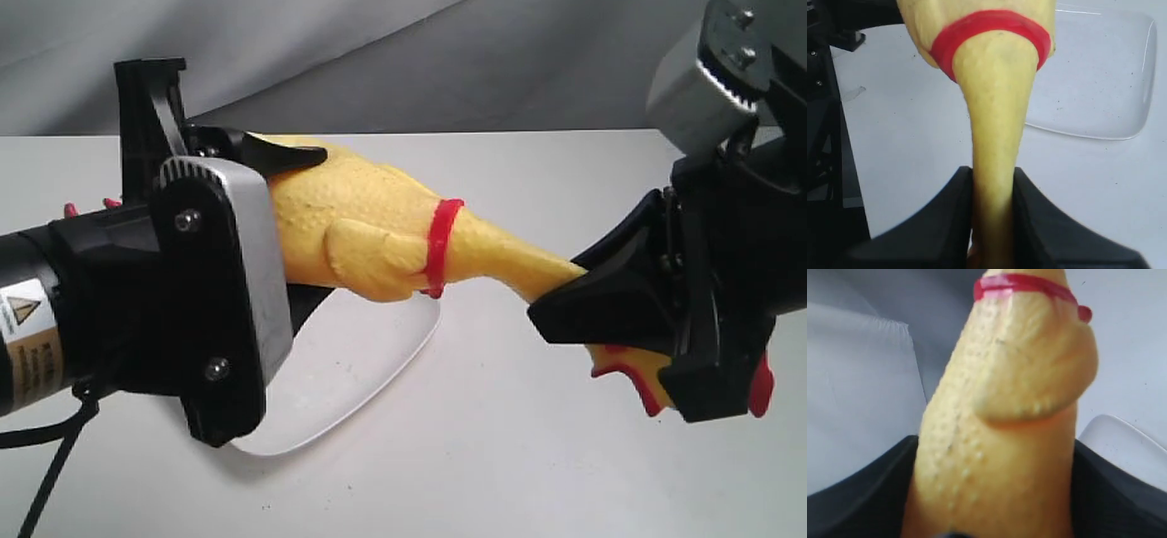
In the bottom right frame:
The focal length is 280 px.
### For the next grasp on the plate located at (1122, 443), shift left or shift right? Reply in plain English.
Easy: right.

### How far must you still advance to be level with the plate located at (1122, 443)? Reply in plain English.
Still 8.1 inches.

